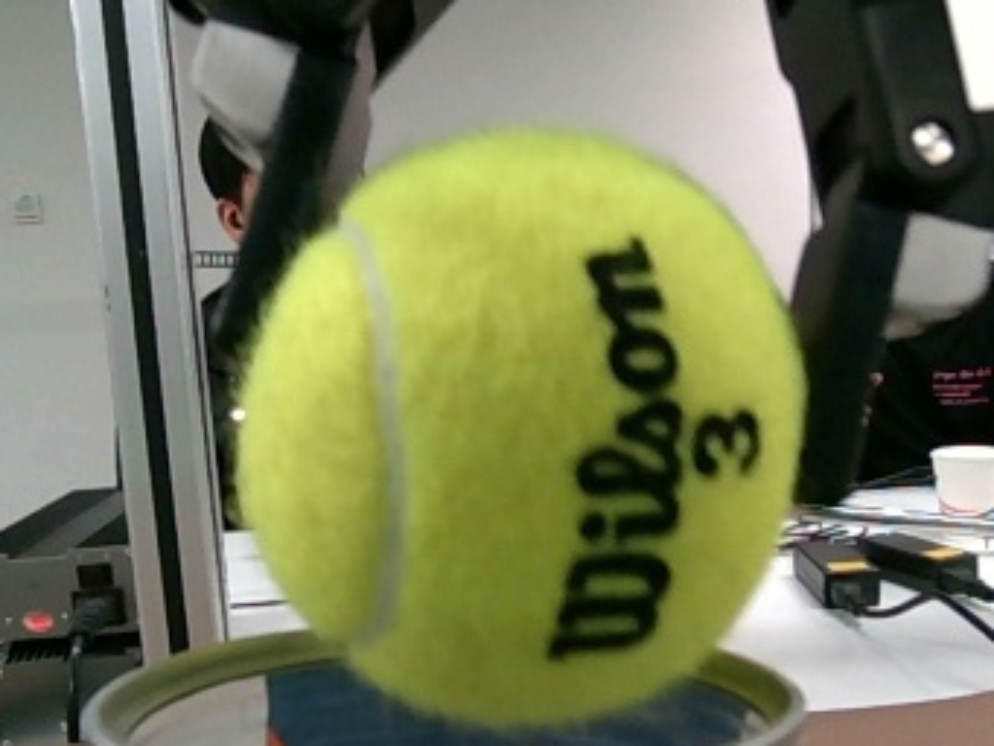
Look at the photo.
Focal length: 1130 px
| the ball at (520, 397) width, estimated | 5 cm. |
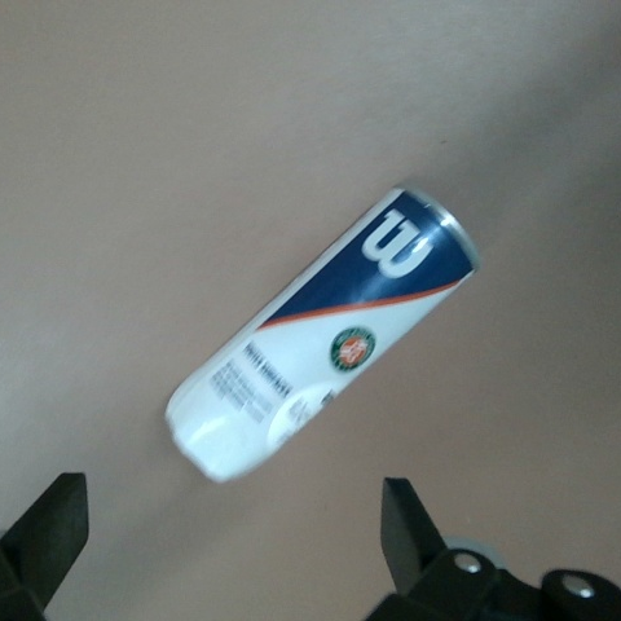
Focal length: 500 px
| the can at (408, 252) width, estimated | 7 cm. |
